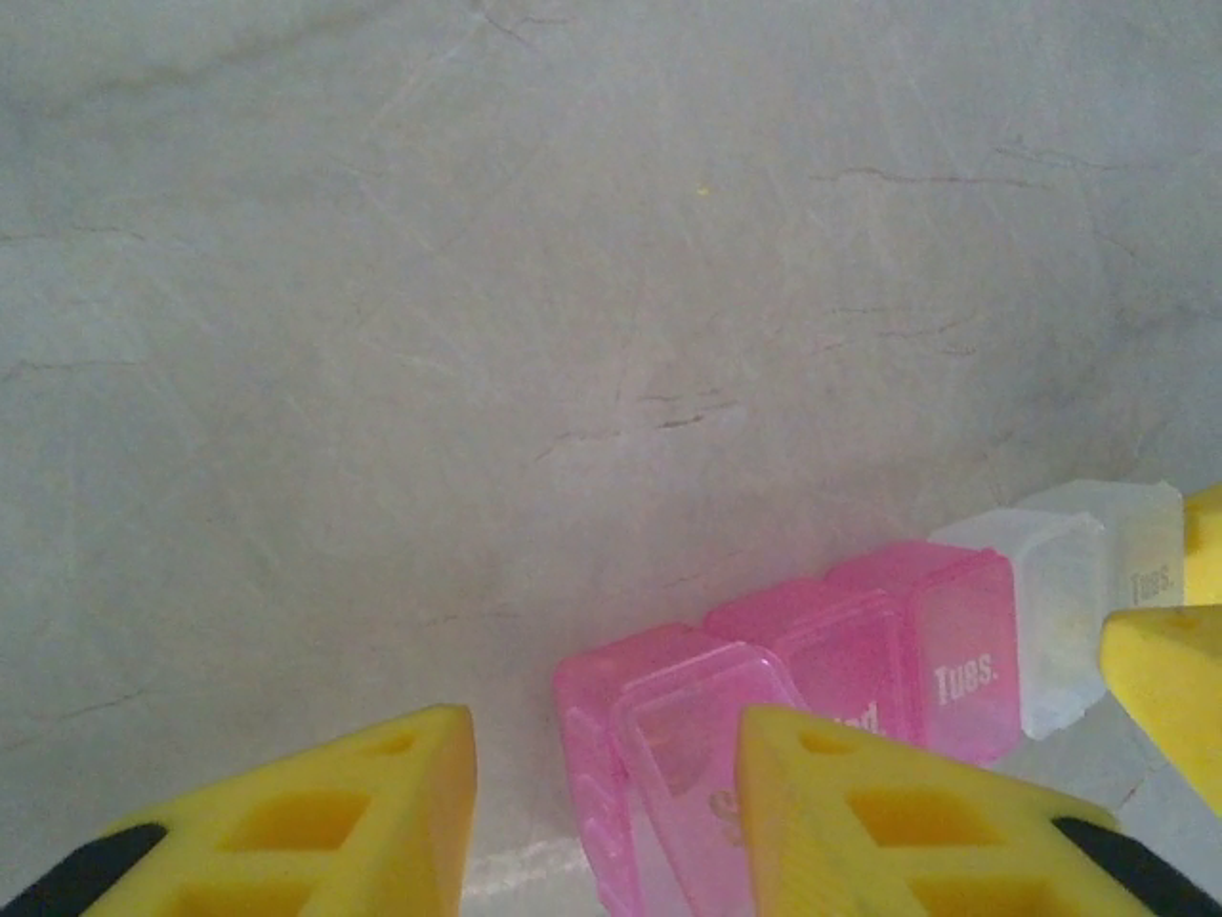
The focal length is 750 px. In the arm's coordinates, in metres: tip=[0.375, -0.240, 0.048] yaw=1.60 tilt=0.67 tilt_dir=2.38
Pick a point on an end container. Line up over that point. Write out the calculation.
End container: pixel (669, 765)
Going straight down, the gripper lands at: (520, 688)
Offset right in the image ≈ 0.012 m
Offset up in the image ≈ -0.006 m
Image right, in the arm's axes = (cos(yaw), sin(yaw)) = (cos(1.60), sin(1.60)) = (-0.029, 1.000)
Image up, in the arm's axes = (-sin(yaw), cos(yaw)) = (-1.000, -0.029)
Move = offset right * image right + offset up * image up = 0.012 * (-0.029, 1.000) + (-0.006) * (-1.000, -0.029) = (0.006, 0.012) m
New position = tip + move = (0.375, -0.240) + (0.006, 0.012) = (0.381, -0.228) m
Length of the move = sqrt(0.006^2 + 0.012^2) = 0.013 m
Lined up before the move (within 0.02 m)? 0.013 < 0.02, so yes
